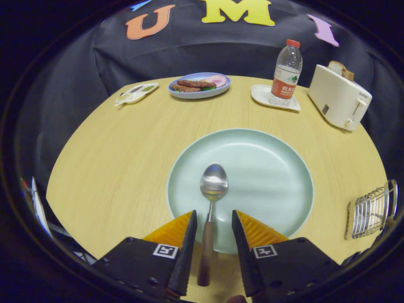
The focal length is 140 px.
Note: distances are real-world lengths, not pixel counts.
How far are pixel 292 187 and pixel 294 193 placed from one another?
1.2 cm

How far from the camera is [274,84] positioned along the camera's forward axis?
26.9cm

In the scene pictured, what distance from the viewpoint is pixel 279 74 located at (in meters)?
0.23

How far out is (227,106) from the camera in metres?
0.33

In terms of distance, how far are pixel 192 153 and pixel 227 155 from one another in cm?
5.5

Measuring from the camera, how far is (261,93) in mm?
361

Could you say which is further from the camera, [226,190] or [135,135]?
[135,135]

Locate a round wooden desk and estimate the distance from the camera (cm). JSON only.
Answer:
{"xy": [120, 143], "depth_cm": 27.7}

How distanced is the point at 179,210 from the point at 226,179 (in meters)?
0.08

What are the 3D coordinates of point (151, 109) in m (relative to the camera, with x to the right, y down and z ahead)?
(-0.153, -0.143, 0.365)

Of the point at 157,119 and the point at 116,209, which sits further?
the point at 157,119

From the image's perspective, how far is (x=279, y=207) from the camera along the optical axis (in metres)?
0.14

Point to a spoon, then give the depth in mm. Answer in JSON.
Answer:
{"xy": [210, 210], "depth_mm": 151}

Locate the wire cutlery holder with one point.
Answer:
[371,209]

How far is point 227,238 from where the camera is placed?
12.8 cm

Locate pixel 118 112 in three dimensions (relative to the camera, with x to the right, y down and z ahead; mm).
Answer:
(-298, -154, 392)

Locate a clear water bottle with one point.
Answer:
(286, 72)

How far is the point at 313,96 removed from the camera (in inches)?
11.75

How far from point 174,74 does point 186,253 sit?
0.79 meters

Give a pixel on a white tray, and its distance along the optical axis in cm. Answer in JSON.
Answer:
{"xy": [260, 93], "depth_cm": 36.0}

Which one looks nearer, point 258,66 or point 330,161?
point 330,161

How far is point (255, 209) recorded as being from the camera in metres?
0.15

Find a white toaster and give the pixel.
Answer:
(338, 101)
